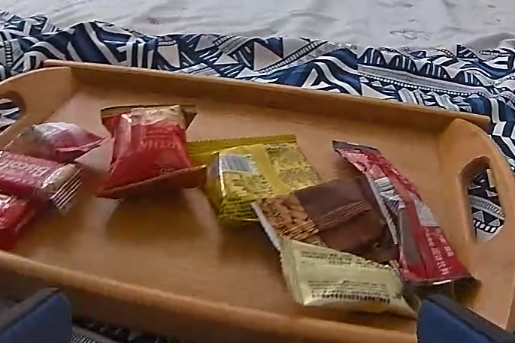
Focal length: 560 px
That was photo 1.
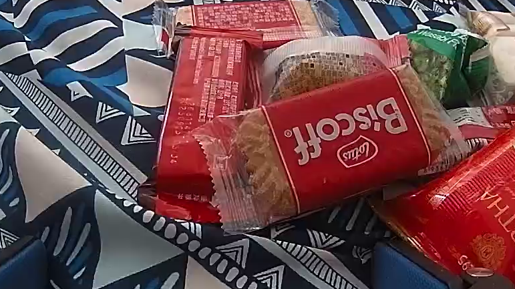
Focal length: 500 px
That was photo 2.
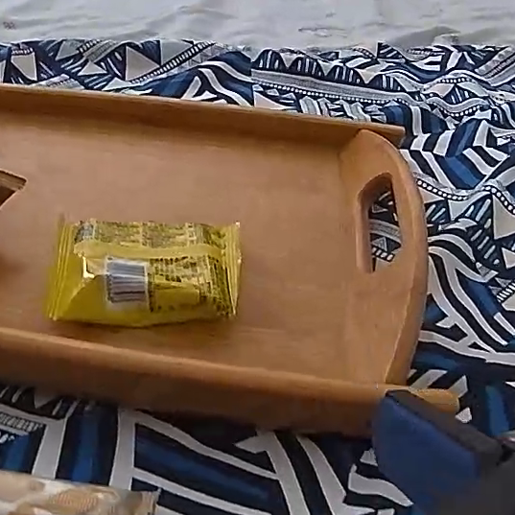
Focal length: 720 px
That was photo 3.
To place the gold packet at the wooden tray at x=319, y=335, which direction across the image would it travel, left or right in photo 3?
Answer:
right
